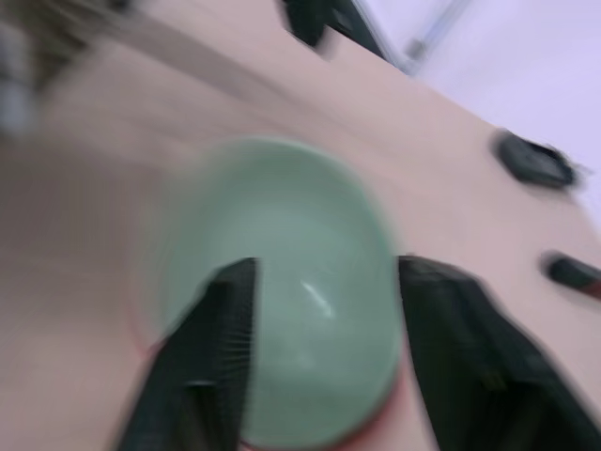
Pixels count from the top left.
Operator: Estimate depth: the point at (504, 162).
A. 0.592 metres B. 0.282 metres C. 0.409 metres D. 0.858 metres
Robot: A. 0.592 metres
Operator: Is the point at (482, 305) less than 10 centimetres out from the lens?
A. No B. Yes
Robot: B. Yes
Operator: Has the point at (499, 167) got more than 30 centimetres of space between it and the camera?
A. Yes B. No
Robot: A. Yes
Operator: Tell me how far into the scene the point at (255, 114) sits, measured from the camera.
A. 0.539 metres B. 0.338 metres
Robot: B. 0.338 metres
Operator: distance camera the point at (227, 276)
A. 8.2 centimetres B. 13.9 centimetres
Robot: A. 8.2 centimetres
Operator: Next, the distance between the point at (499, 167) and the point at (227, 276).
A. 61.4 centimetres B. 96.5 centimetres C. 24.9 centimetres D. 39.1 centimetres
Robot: A. 61.4 centimetres
